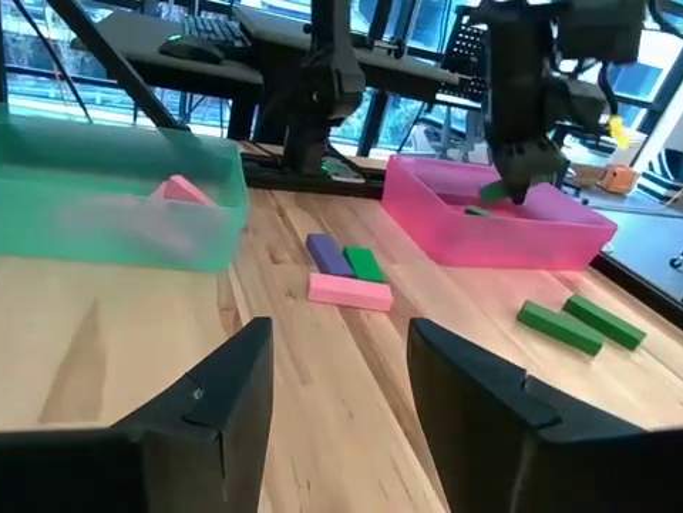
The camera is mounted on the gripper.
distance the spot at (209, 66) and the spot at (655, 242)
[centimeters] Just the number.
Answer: 380.7
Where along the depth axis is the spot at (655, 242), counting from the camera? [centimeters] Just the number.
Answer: 363.3
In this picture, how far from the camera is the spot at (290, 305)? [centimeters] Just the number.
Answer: 38.8
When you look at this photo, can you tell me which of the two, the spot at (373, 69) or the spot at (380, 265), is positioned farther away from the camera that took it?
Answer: spot at (373, 69)
